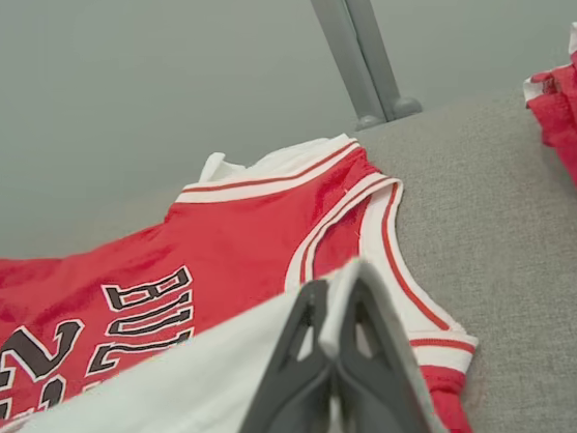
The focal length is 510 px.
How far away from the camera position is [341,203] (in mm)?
318

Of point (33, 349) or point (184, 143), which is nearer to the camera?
point (33, 349)

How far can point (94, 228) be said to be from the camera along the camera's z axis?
1.678ft

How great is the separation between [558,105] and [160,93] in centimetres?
63.8

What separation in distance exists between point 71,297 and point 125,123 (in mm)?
523

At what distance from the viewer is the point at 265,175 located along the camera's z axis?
385mm

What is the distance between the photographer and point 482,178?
29.3 centimetres

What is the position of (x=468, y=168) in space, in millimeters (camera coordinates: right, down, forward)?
(110, -29, 309)

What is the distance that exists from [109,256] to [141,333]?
11.5cm

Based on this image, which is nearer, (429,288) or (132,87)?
(429,288)

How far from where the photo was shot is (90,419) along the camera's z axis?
13.7cm

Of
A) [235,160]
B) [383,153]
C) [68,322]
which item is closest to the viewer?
[68,322]

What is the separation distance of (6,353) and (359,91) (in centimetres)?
55.2

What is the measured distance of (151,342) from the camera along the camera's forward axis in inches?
11.48

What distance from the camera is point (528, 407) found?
0.585 ft

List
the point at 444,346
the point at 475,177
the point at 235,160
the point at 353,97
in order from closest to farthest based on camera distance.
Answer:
the point at 444,346 → the point at 475,177 → the point at 353,97 → the point at 235,160

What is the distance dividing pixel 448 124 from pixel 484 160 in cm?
7.0

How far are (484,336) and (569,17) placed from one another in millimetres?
567

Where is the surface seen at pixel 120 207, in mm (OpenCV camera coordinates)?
(-171, -8, 530)

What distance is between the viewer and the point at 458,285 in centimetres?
23.6

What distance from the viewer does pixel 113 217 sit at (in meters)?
0.513

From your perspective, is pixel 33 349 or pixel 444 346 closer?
pixel 444 346

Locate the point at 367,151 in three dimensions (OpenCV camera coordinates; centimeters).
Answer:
(6.0, -4.9, 38.9)
